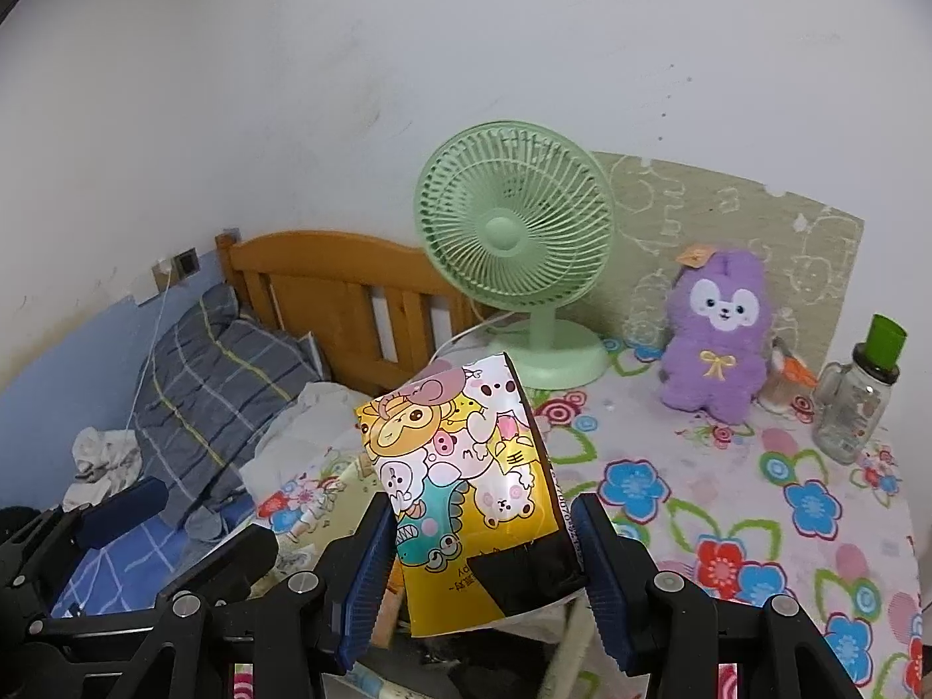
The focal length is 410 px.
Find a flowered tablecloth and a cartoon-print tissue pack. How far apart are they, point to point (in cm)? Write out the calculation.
Flowered tablecloth: pixel (720, 510), depth ≈ 34.9 cm
Cartoon-print tissue pack: pixel (461, 476), depth ≈ 10.5 cm
Gap in the image plane ≈ 25.6 cm
Depth gap = 34.9 - 10.5 = 24.4 cm
Distance = √(gap in the image plane² + depth gap²) = √(25.6² + 24.4²) = 35.4 cm
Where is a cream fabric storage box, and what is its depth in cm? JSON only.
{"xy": [554, 682], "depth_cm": 16.7}
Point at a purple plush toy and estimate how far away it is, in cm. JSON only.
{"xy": [718, 337], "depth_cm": 42.4}
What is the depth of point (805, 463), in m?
0.380
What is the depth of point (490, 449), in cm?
10.8
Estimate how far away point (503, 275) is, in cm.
41.0
